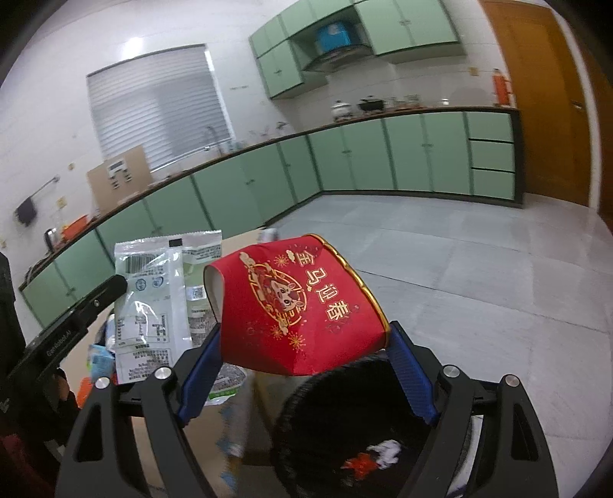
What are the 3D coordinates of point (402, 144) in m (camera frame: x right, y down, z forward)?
(0.814, -0.989, 1.709)

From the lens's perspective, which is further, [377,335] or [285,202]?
[285,202]

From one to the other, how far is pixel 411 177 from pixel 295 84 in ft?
5.459

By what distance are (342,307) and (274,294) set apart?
0.111ft

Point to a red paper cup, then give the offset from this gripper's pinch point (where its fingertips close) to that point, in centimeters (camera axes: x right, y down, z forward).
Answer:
(299, 302), offset (-0.5, -1.6, -1.3)

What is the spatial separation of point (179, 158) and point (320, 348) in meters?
2.469

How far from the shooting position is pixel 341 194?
2.479 metres

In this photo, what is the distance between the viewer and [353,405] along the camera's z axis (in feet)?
1.416

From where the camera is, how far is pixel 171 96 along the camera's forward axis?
167.0 centimetres

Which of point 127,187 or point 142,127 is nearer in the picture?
point 127,187

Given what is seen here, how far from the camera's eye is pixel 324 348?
103mm

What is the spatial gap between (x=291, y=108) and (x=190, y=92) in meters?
1.407

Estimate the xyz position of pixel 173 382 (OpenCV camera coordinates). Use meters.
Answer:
(-0.048, 0.044, 0.067)

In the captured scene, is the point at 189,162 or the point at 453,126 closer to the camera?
the point at 453,126

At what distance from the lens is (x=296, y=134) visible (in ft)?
7.463

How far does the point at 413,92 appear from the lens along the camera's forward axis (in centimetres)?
173.0

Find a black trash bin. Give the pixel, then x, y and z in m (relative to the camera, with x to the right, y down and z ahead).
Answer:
[307, 433], at (0.000, 0.355, 0.391)

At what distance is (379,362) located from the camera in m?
0.392

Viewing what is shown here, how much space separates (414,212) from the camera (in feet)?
5.369
